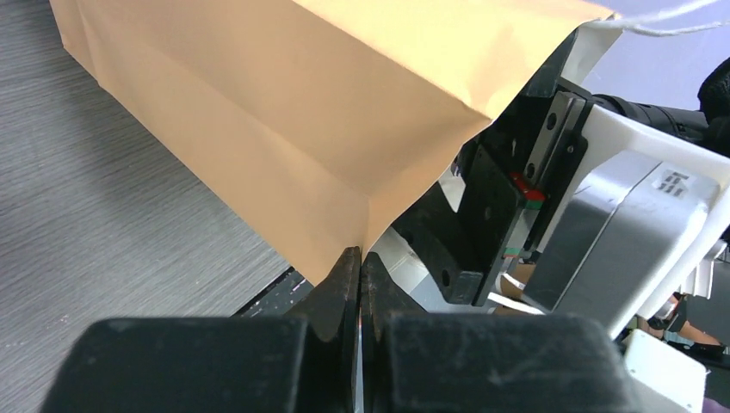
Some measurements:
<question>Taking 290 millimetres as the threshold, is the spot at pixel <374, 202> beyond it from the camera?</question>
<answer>no</answer>
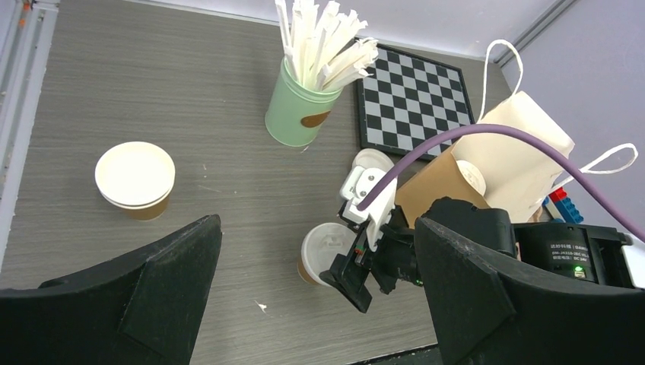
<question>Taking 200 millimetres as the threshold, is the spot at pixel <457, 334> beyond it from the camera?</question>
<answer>no</answer>
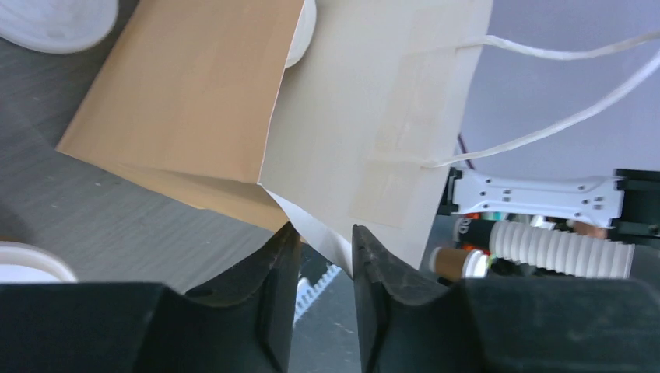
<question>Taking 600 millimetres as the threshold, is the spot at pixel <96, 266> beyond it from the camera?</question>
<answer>no</answer>
